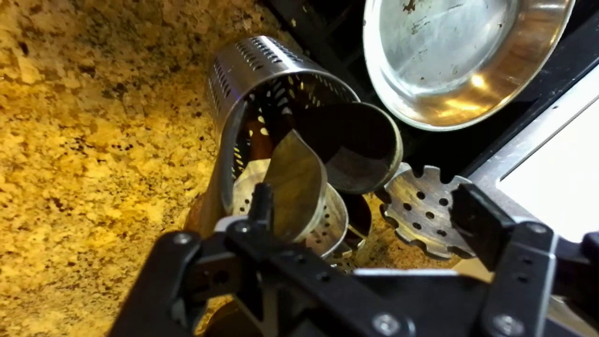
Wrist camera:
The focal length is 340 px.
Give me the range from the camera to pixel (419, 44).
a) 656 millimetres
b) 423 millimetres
b)
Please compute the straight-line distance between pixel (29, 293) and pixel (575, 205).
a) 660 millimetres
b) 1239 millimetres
a)
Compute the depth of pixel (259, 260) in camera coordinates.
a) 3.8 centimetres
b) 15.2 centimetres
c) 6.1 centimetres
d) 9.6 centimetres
d)
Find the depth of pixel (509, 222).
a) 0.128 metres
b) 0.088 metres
a)
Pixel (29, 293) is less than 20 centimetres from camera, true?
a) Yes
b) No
b)
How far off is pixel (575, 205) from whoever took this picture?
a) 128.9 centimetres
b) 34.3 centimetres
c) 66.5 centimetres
b)
